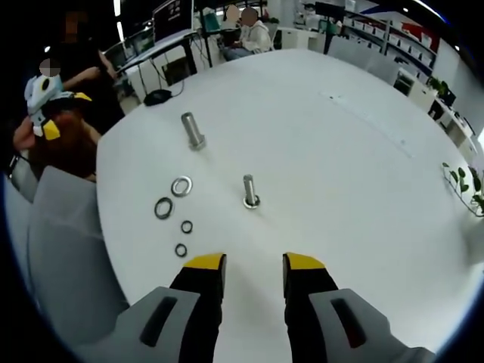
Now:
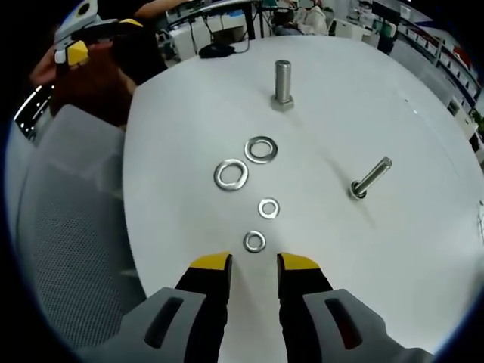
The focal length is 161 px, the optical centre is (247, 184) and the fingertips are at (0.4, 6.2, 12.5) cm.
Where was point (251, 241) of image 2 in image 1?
[179, 250]
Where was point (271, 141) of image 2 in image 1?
[187, 179]
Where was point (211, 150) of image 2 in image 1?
[149, 190]
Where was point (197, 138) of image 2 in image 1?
[142, 184]
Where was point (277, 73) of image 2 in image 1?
[185, 124]
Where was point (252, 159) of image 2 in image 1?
[176, 195]
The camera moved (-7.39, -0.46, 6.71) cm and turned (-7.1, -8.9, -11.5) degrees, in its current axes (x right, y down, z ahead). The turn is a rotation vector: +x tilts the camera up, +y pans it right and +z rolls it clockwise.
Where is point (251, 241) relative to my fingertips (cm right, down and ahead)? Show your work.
Match in image 1: (179, 250)
Lens distortion: too large to triangulate
Depth ≈ 13.3 cm
Right of the camera ≈ 0.4 cm
Down from the camera ≈ 4.9 cm
Offset = (right, down, depth) - fingertips = (0.4, 4.9, 13.3) - (0.4, 6.2, 12.5) = (0.0, -1.3, 0.8) cm
Between the fingers? maybe
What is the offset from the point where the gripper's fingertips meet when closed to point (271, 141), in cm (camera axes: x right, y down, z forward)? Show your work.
Match in image 1: (187, 179)
Lens distortion: too large to triangulate
Depth ≈ 17.4 cm
Right of the camera = (x - centre x) · depth / focal length = (271 - 247) · 17.4 / 161 = 2.6 cm
Down from the camera = (y - centre y) · depth / focal length = (141 - 184) · 17.4 / 161 = -4.6 cm
Offset = (right, down, depth) - fingertips = (2.6, -4.6, 17.4) - (0.4, 6.2, 12.5) = (2.2, -10.8, 4.9) cm
Between the fingers? no
